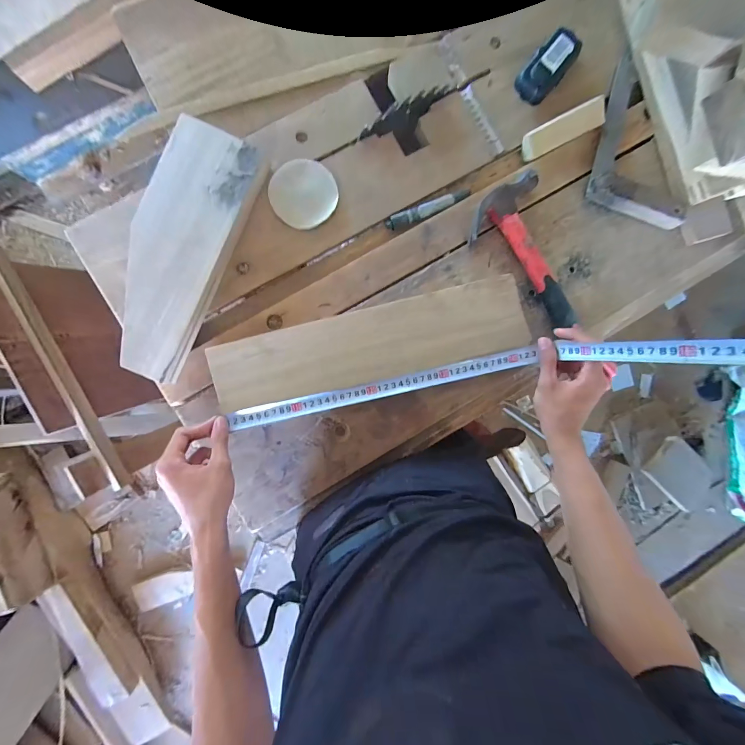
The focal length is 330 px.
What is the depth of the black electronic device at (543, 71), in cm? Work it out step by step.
Opposite edges: (575, 34), (522, 100)
Actual size ≈ 12.4 cm
Apparent size = √((575 − 522)² + (100 − 34)²) = 85 px
Depth = focal length × actual size / apparent size = 330 × 12.4 / 85 = 48.1 cm
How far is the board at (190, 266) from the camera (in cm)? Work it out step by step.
Opposite edges: (227, 132), (126, 368)
Actual size ≈ 34.1 cm
Apparent size = √((227 − 126)² + (368 − 132)²) = 257 px
Depth = focal length × actual size / apparent size = 330 × 34.1 / 257 = 43.8 cm
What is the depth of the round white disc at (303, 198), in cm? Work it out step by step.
Opposite edges: (302, 158), (302, 230)
Actual size ≈ 10.0 cm
Apparent size = 230 − 158 = 72 px
Depth = focal length × actual size / apparent size = 330 × 10.0 / 72 = 45.8 cm
